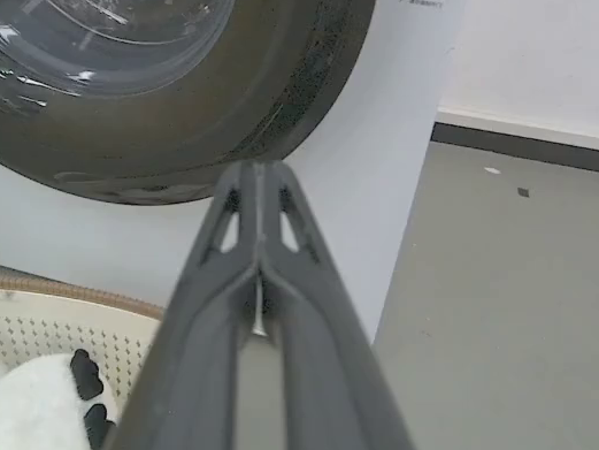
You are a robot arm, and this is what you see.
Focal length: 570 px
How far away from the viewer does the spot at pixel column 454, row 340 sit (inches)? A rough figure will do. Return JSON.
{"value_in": 29}
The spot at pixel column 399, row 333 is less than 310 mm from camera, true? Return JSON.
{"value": false}
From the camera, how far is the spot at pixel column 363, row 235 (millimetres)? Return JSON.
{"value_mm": 538}
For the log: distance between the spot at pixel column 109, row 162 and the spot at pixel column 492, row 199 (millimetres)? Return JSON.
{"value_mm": 664}
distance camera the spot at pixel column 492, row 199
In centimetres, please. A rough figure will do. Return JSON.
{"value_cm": 95}
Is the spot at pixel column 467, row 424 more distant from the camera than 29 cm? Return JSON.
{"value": true}
